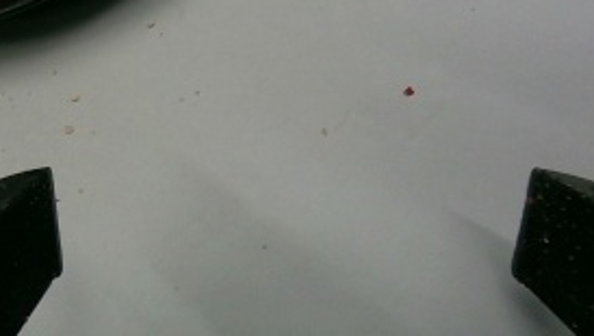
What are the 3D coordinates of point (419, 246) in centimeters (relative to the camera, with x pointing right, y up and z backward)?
(2.8, -1.8, -11.5)

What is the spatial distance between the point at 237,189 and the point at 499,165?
0.067m

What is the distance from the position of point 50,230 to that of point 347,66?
0.098 m

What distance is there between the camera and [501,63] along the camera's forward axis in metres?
0.138

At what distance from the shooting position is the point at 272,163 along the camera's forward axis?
13.1 cm

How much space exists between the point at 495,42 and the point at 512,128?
31 mm

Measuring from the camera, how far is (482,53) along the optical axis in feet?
0.463

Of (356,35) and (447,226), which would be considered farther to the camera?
(356,35)

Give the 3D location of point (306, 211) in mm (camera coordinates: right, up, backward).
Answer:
(2, -11, -123)

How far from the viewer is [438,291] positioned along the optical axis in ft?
0.358

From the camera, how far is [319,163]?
129 millimetres

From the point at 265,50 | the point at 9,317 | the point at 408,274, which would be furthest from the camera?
the point at 265,50

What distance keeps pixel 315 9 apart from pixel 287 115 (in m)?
0.045

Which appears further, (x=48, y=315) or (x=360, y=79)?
(x=360, y=79)

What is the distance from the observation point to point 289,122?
0.452ft

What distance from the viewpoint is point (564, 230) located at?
0.261ft

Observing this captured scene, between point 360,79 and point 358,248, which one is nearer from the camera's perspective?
point 358,248

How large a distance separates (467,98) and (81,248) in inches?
4.48

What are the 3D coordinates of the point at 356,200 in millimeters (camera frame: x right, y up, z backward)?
(15, -8, -123)

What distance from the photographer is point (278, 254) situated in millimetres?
118

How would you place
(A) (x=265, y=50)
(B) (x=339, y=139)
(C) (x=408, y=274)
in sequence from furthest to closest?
1. (A) (x=265, y=50)
2. (B) (x=339, y=139)
3. (C) (x=408, y=274)

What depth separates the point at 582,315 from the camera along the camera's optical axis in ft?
0.256
